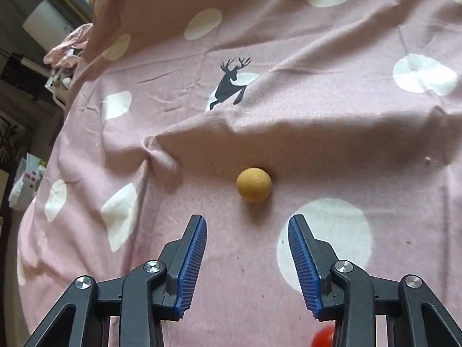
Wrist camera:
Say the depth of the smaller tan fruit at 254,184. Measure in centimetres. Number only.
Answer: 17.5
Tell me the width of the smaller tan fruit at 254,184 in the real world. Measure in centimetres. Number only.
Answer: 2.6
